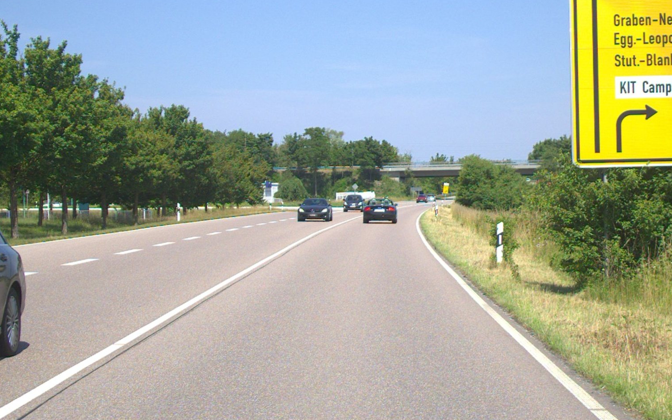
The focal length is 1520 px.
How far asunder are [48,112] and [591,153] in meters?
36.1

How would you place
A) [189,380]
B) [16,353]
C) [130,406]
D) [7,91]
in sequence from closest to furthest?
1. [130,406]
2. [189,380]
3. [16,353]
4. [7,91]

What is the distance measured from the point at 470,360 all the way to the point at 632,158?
9.50m

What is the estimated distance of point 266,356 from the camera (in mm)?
14077

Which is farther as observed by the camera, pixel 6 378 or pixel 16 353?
pixel 16 353

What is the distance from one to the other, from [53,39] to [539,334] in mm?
52817

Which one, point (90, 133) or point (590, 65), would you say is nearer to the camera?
point (590, 65)

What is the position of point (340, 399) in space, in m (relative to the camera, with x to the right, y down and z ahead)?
(0.03, 1.39, 11.25)

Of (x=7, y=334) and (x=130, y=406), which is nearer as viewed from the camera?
(x=130, y=406)

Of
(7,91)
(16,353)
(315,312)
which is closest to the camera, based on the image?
(16,353)

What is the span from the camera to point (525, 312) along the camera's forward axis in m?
19.1

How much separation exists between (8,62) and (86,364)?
44.8 metres

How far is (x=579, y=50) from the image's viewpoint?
22601 mm

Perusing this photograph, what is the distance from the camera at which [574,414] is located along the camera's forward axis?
1062 centimetres

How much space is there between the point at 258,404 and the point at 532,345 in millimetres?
5098

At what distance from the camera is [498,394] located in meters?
11.8

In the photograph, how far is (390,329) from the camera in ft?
56.1

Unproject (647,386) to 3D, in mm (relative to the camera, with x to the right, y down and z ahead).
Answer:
(2364, 1331, 11507)

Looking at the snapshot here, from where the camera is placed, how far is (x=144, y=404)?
35.9 ft

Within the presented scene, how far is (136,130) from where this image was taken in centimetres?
7520

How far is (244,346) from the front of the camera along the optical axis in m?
15.1

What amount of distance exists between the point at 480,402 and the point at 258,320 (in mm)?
7106

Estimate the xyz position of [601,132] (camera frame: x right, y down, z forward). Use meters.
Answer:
(3.96, -1.15, 22.70)
